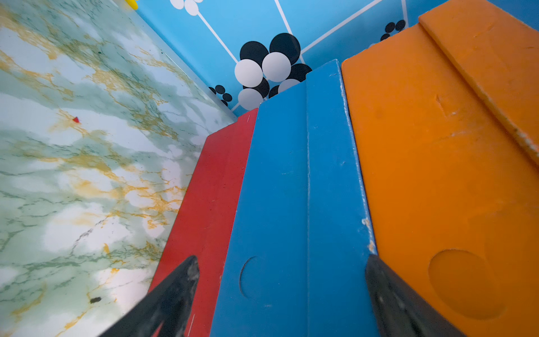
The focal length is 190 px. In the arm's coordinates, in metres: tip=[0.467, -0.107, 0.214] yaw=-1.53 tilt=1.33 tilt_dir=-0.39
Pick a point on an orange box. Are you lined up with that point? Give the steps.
Orange box: pixel (438, 160)
Where the gripper would land, going straight down: (100, 282)
Offset right in the picture ≈ 0.045 m
Offset up in the picture ≈ 0.053 m
Picture right, in the arm's axes = (cos(yaw), sin(yaw)) = (cos(-1.53), sin(-1.53)) = (0.041, -0.999)
Picture up, in the arm's axes = (-sin(yaw), cos(yaw)) = (0.999, 0.041)
Move = offset right · picture right + offset up · picture up = 0.045 · (0.041, -0.999) + 0.053 · (0.999, 0.041) = (0.055, -0.043) m
New position = tip + move = (0.467, -0.107) + (0.055, -0.043) = (0.522, -0.150) m
Length of the move = √(0.055² + (-0.043)²) = 0.070 m
Lined up (within 0.02 m)? 0.070 ≥ 0.02, so no
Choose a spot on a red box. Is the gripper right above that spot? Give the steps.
Red box: pixel (212, 189)
Where the gripper would land, going straight down: (100, 282)
Offset right in the picture ≈ 0.056 m
Offset up in the picture ≈ 0.098 m
Picture right, in the arm's axes = (cos(yaw), sin(yaw)) = (cos(-1.53), sin(-1.53)) = (0.041, -0.999)
Picture up, in the arm's axes = (-sin(yaw), cos(yaw)) = (0.999, 0.041)
Move = offset right · picture right + offset up · picture up = 0.056 · (0.041, -0.999) + 0.098 · (0.999, 0.041) = (0.100, -0.052) m
New position = tip + move = (0.467, -0.107) + (0.100, -0.052) = (0.567, -0.159) m
Length of the move = √(0.100² + (-0.052)²) = 0.113 m
Lined up (within 0.02 m)? 0.113 ≥ 0.02, so no
